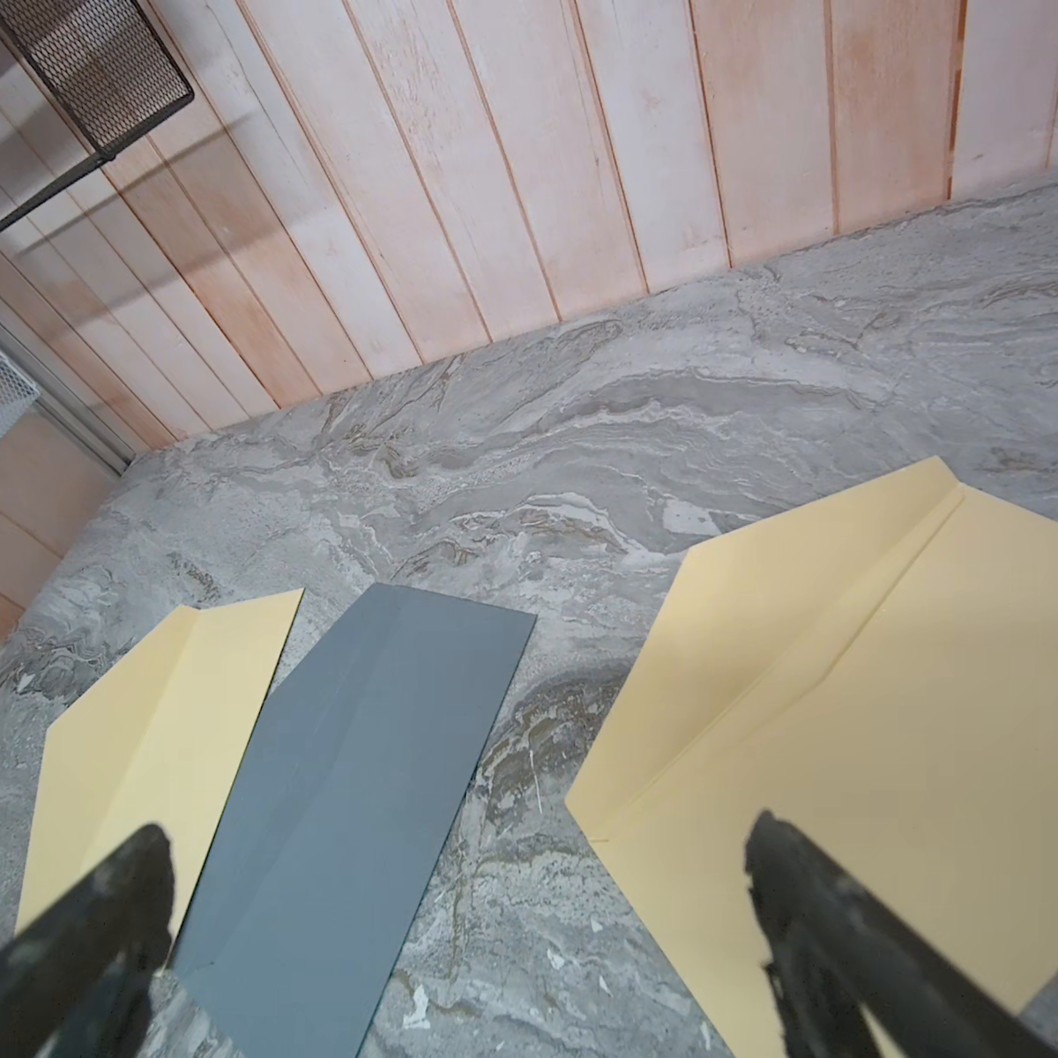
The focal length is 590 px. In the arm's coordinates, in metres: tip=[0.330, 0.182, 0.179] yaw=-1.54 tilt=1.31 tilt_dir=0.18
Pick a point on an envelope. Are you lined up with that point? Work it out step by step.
Envelope: pixel (917, 670)
Spot straight below the gripper: (702, 1031)
Error right in the picture ~ 0.110 m
Error up in the picture ~ 0.099 m
Picture right, in the arm's axes = (cos(yaw), sin(yaw)) = (cos(-1.54), sin(-1.54)) = (0.031, -1.000)
Picture up, in the arm's axes = (-sin(yaw), cos(yaw)) = (1.000, 0.031)
Move = error right * picture right + error up * picture up = 0.110 * (0.031, -1.000) + 0.099 * (1.000, 0.031) = (0.102, -0.107) m
Target = tip + move = (0.330, 0.182) + (0.102, -0.107) = (0.432, 0.075) m
Distance to move = sqrt(0.102**2 + (-0.107)**2) = 0.148 m
Lined up (within 0.02 m)? 0.148 >= 0.02, so no
